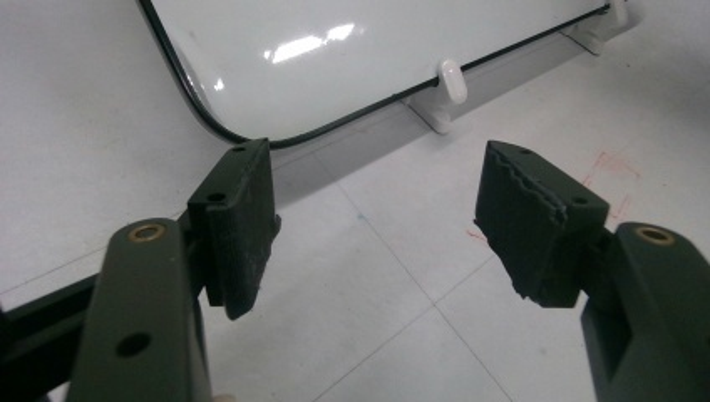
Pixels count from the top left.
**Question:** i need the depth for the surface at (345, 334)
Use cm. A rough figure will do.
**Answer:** The surface at (345, 334) sits about 14 cm away.

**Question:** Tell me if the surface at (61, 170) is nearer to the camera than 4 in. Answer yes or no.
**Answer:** no

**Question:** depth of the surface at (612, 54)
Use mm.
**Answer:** It's about 280 mm away.

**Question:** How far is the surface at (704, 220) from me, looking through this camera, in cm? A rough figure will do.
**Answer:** 20 cm, roughly.

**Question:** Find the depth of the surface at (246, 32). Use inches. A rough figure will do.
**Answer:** I'd estimate 5 in.

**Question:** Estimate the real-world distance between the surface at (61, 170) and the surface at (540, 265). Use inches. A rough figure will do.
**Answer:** Around 7 in, point to point.

